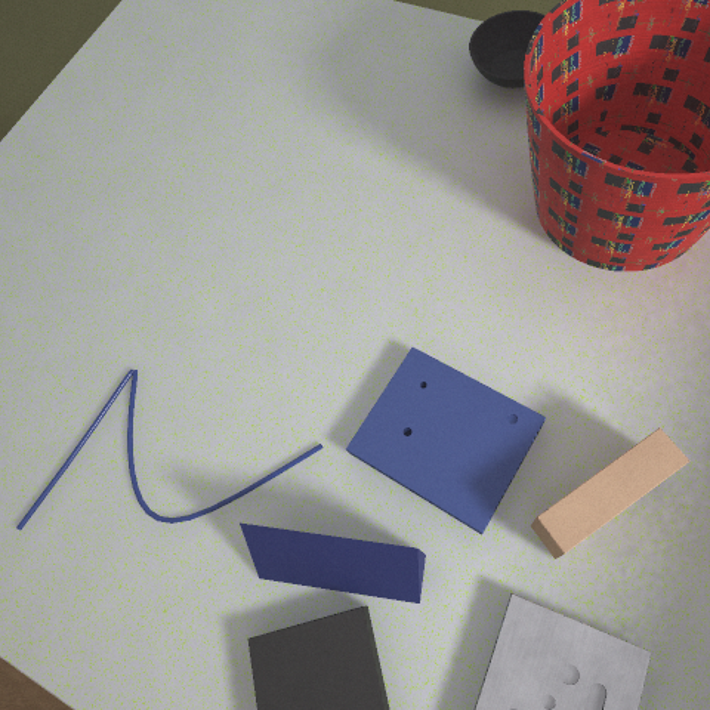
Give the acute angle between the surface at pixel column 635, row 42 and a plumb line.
about 7 deg
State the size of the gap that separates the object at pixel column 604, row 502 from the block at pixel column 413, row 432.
about 3.5 cm
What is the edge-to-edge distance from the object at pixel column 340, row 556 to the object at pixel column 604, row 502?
about 10.2 cm
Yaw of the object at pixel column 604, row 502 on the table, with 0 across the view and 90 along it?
about 32 deg
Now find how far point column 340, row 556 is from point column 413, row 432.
about 13.7 cm
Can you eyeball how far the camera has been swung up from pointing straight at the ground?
about 25 deg
